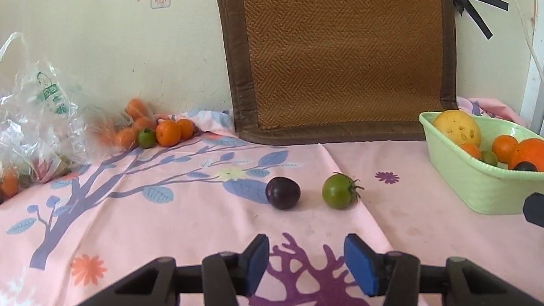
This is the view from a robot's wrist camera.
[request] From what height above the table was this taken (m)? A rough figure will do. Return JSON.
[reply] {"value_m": 0.14}
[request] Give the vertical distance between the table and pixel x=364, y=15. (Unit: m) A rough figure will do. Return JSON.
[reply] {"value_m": 0.17}
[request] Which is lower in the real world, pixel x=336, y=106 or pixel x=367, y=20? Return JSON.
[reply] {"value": "pixel x=336, y=106"}
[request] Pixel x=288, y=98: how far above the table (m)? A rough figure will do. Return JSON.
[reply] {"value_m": 0.03}
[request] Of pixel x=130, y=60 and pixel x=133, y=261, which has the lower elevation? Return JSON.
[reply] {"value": "pixel x=133, y=261"}
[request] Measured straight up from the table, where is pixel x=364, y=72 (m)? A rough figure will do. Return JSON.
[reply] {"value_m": 0.08}
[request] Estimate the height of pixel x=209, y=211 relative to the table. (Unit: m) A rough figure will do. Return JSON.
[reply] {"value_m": 0.00}
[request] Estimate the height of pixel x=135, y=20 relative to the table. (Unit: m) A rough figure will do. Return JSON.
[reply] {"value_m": 0.18}
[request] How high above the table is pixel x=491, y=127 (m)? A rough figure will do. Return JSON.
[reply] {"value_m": 0.04}
